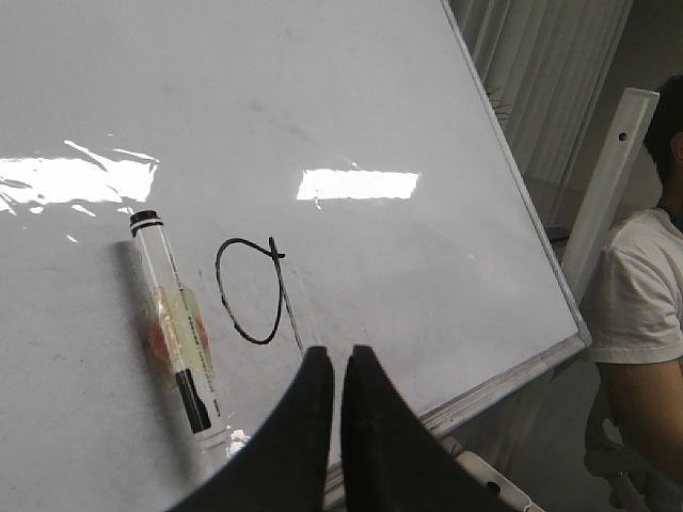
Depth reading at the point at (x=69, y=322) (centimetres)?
23.0
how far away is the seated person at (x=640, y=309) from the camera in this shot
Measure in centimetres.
71.7
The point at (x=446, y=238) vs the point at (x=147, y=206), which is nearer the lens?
point at (x=147, y=206)
